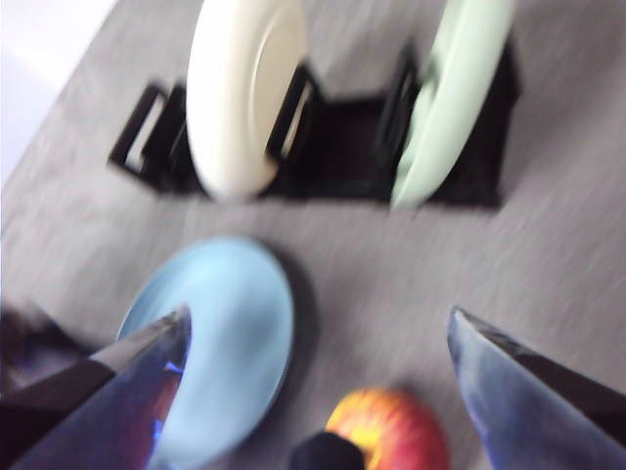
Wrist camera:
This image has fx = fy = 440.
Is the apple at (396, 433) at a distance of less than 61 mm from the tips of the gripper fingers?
No.
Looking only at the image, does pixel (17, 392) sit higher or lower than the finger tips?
Lower.
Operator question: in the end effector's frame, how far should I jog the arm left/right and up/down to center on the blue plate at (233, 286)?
83 mm left and 127 mm down.
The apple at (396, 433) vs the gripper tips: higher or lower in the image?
Lower.
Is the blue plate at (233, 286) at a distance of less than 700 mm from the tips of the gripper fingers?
Yes.
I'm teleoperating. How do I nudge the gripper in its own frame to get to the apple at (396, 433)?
41 mm right, 115 mm down and 69 mm forward.
